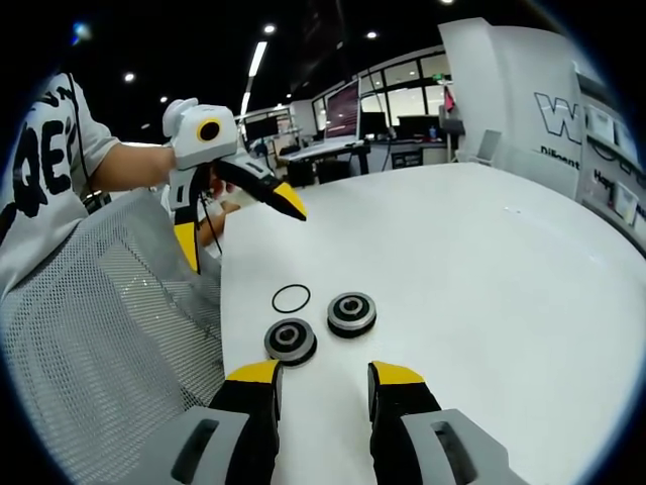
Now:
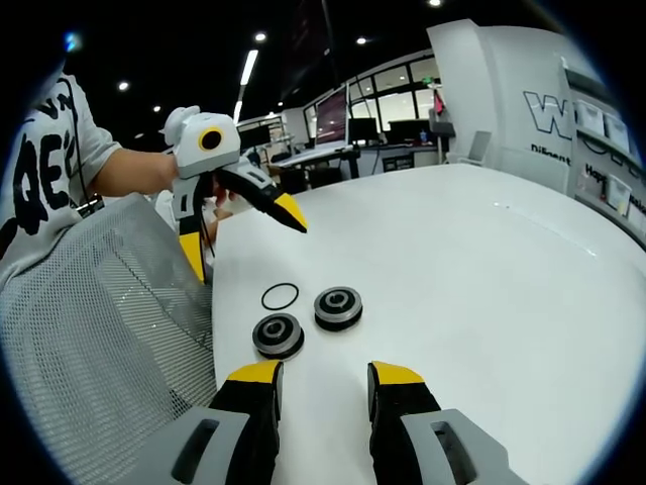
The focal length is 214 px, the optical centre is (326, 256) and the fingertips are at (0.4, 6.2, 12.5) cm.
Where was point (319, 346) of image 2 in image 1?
[332, 352]
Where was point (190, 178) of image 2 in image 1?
[187, 169]
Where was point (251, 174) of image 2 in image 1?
[250, 164]
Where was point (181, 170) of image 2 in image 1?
[178, 160]
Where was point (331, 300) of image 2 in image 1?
[345, 307]
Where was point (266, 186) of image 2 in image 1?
[265, 176]
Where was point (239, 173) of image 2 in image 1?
[237, 163]
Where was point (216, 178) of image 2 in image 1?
[214, 169]
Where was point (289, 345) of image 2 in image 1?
[302, 352]
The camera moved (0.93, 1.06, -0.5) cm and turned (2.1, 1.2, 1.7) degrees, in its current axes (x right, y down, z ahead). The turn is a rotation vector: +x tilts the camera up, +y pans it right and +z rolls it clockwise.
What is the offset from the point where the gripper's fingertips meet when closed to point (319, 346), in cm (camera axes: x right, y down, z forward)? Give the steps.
In image 1: (332, 352)
Lens distortion: too large to triangulate
Estimated depth ≈ 16.6 cm
Right of the camera ≈ -0.6 cm
Down from the camera ≈ 7.4 cm
Offset = (right, down, depth) − fingertips = (-0.6, 7.4, 16.6) − (0.4, 6.2, 12.5) = (-1.0, 1.2, 4.1) cm
Is that point where the fingertips would close? no
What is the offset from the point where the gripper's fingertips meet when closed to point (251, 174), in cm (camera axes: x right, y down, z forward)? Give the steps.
In image 1: (250, 164)
Lens distortion: too large to triangulate
Estimated depth ≈ 22.4 cm
Right of the camera ≈ -8.6 cm
Down from the camera ≈ -9.5 cm
Offset = (right, down, depth) − fingertips = (-8.6, -9.5, 22.4) − (0.4, 6.2, 12.5) = (-9.0, -15.7, 9.9) cm
Is that point where the fingertips would close? no
